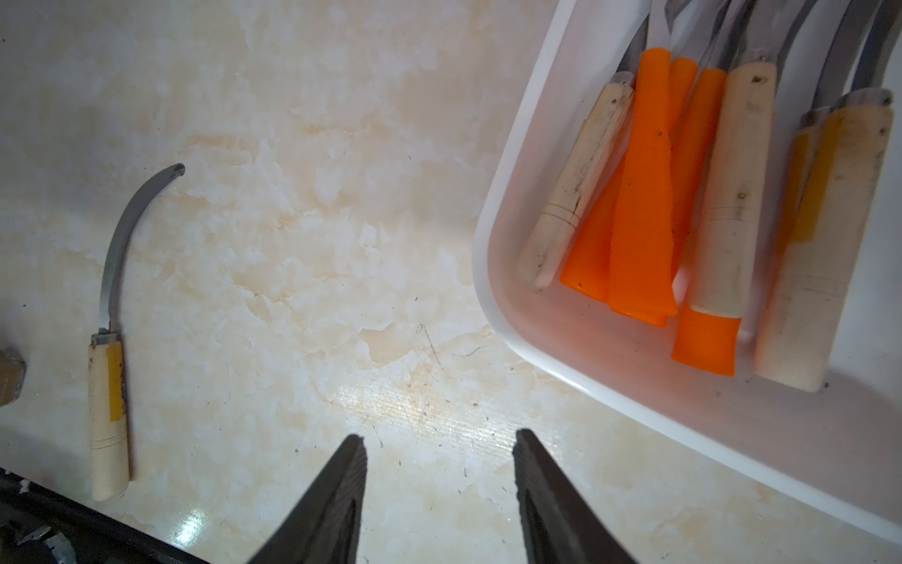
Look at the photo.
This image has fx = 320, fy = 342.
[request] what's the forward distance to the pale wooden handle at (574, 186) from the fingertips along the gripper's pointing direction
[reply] 13.1cm
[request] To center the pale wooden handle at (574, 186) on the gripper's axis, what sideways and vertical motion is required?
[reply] right: 7.9cm; up: 4.6cm
